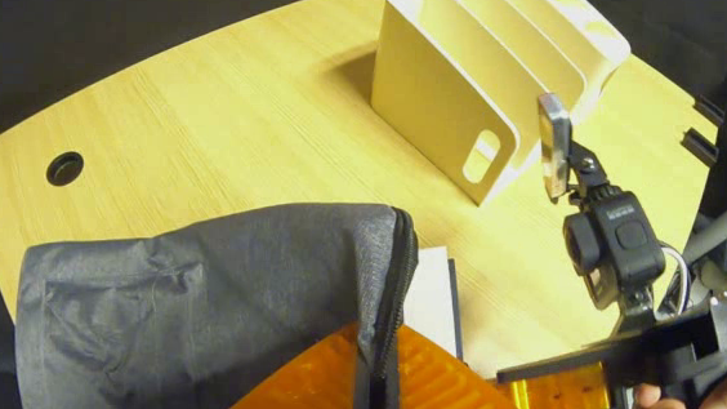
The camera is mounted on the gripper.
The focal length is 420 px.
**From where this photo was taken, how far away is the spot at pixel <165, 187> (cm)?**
approx. 43.9 cm

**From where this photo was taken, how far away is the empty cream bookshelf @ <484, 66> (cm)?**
approx. 43.6 cm

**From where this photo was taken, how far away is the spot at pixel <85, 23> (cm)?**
approx. 41.2 cm

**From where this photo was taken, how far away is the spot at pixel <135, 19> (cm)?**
approx. 47.2 cm

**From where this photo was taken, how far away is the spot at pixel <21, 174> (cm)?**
approx. 41.3 cm

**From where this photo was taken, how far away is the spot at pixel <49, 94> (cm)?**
approx. 46.4 cm

